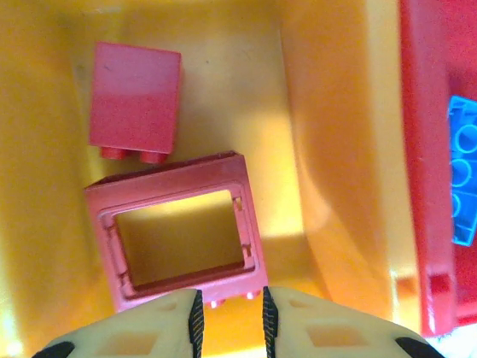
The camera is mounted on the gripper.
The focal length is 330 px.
Q: Which way would a fan aimed from the blue brick at pixel <474, 120> at the red cube at pixel <136, 79> push the air, right or left as seen by the camera? Answer in JSON.
A: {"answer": "left"}
Q: If a cloth is pulled across the picture starting from the left edge, which gets covered first: the blue brick at pixel <474, 120> or the red cube at pixel <136, 79>? Answer in JSON.
A: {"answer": "the red cube"}
